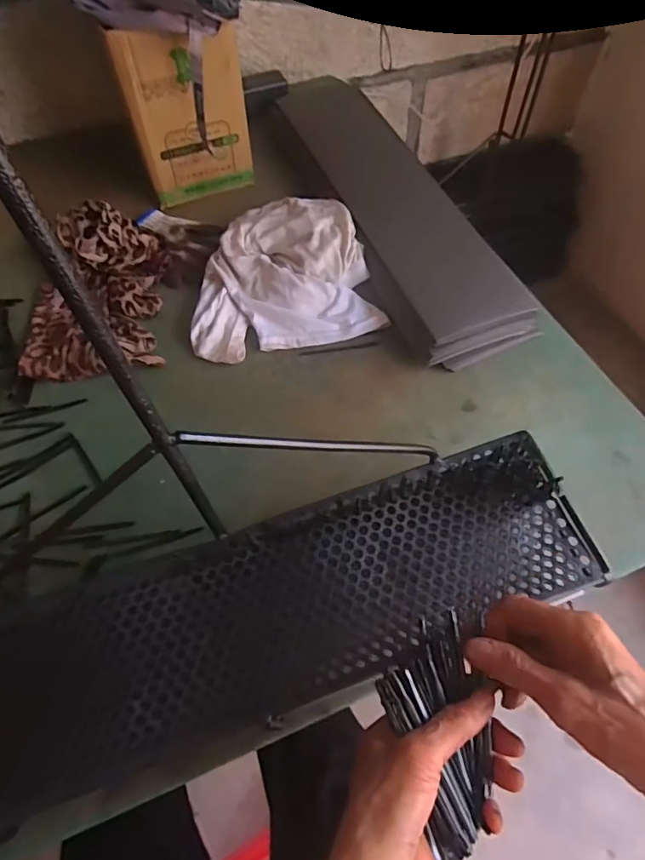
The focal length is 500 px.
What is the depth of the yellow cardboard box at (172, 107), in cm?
70.9
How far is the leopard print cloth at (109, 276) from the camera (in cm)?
65.7
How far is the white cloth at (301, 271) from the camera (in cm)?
68.4
